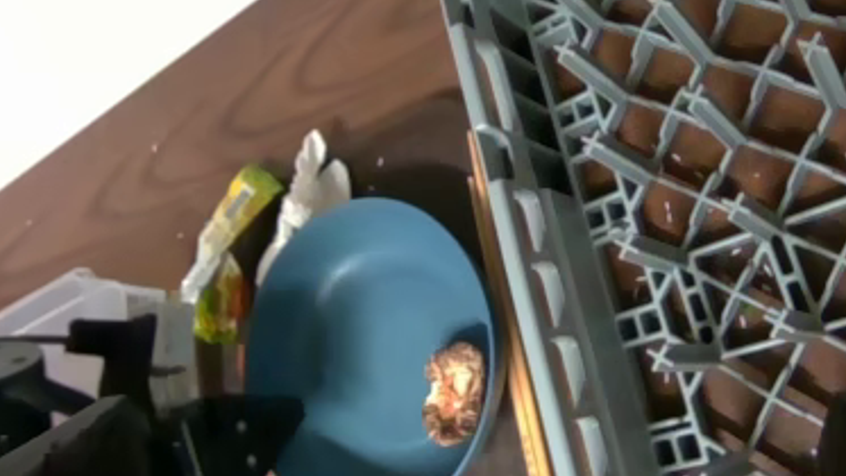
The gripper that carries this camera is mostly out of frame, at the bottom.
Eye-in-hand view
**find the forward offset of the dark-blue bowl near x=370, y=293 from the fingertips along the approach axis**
The gripper's remaining advance to be level with the dark-blue bowl is 37.1 centimetres.

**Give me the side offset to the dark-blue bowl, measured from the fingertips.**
The left-right offset of the dark-blue bowl with respect to the end effector is 8.5 centimetres to the left.

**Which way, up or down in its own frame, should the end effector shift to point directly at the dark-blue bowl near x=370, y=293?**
In the gripper's own frame, pointing straight at the dark-blue bowl near x=370, y=293 requires the gripper to move down.

